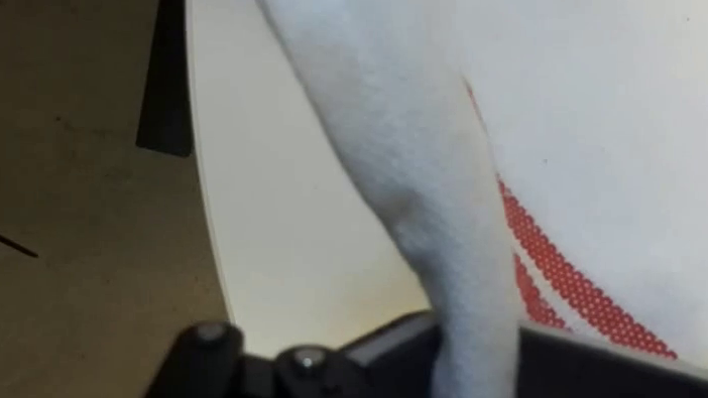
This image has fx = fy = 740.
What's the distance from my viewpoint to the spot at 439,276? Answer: It's roughly 0.151 m from the lens.
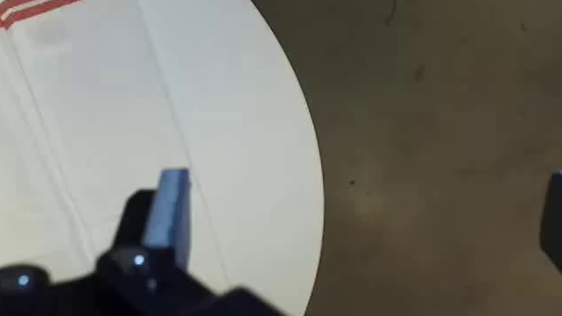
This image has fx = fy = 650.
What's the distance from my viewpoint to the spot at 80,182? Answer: It's roughly 0.688 m from the lens.
